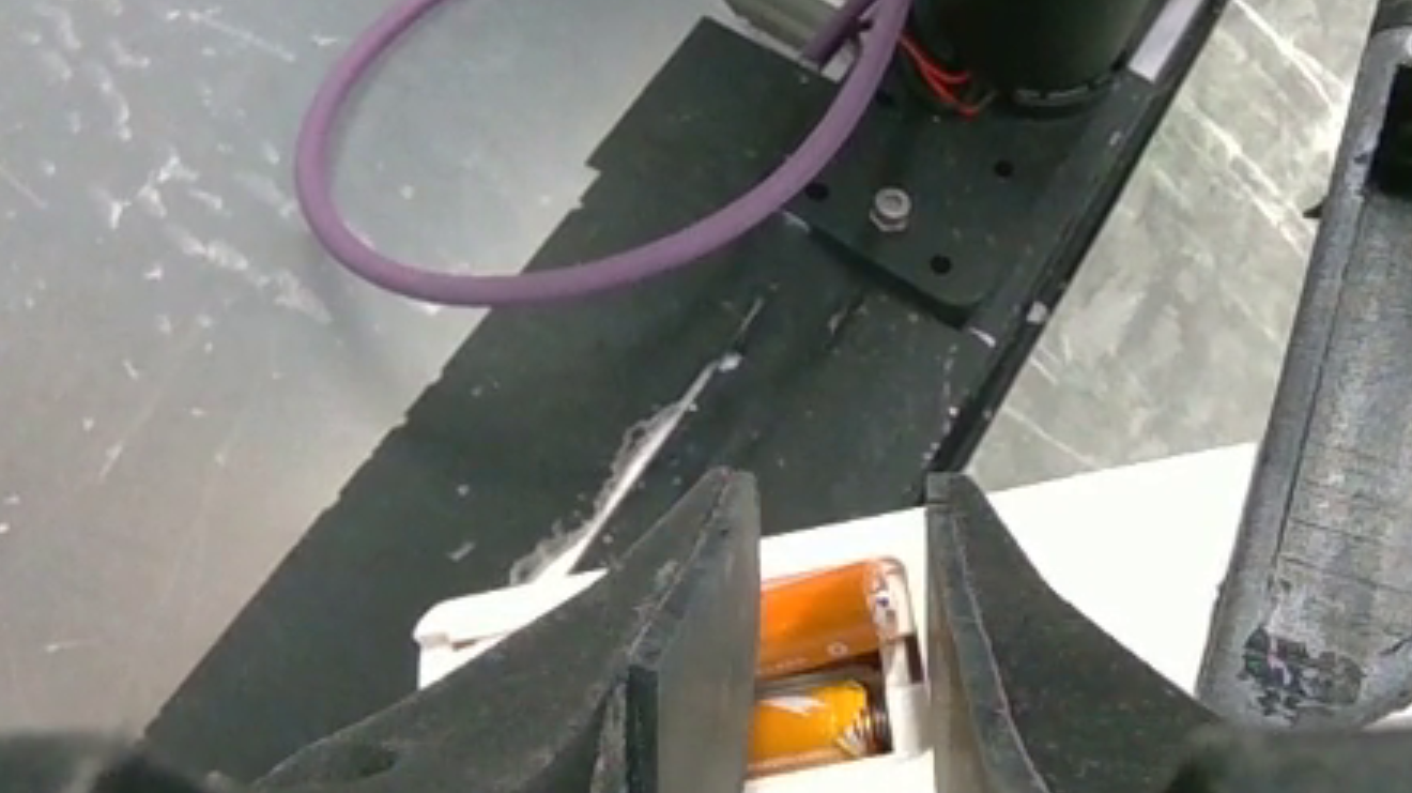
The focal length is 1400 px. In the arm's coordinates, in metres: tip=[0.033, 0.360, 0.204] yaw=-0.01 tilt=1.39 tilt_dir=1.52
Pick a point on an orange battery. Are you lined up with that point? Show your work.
Orange battery: at (819, 723)
Going straight down, the gripper lands at: (809, 559)
Error right in the image ≈ 0.002 m
Error up in the image ≈ -0.018 m
Image right, in the arm's axes = (cos(yaw), sin(yaw)) = (cos(-0.01), sin(-0.01)) = (1.000, -0.010)
Image up, in the arm's axes = (-sin(yaw), cos(yaw)) = (0.010, 1.000)
Move = error right × image right + error up × image up = 0.002 × (1.000, -0.010) + (-0.018) × (0.010, 1.000) = (0.002, -0.018) m
New position = tip + move = (0.033, 0.360) + (0.002, -0.018) = (0.035, 0.342) m
Distance to move = √(0.002² + (-0.018)²) = 0.018 m
Lined up (within 0.02 m)? 0.018 < 0.02, so yes
